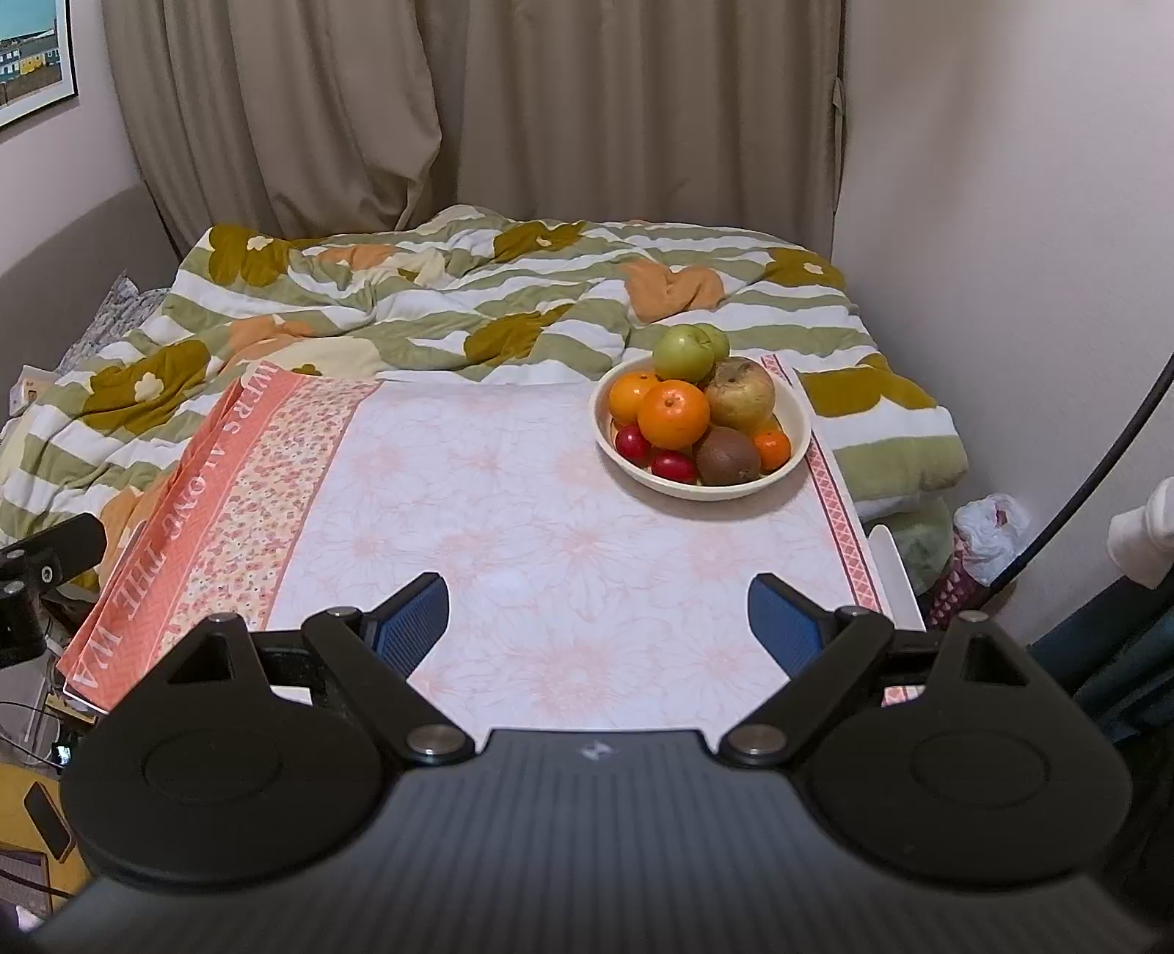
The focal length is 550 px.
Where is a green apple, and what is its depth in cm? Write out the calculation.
Pixel: (682, 356)
Edges: (654, 350), (714, 356)
Apparent size = √((714 - 654)² + (356 - 350)²) = 60 px
Actual size ≈ 5.3 cm
Distance from the camera = focal length · actual size / apparent size = 550 · 5.3 / 60 = 48.6 cm
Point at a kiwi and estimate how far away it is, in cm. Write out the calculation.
Pixel: (727, 459)
Edges: (695, 456), (759, 456)
Apparent size = 759 - 695 = 64 px
Actual size ≈ 5.3 cm
Distance from the camera = focal length · actual size / apparent size = 550 · 5.3 / 64 = 45.5 cm
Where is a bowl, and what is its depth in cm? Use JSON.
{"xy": [789, 409], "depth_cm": 50.4}
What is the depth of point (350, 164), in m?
1.300
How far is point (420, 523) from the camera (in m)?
0.441
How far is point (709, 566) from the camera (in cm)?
40.4
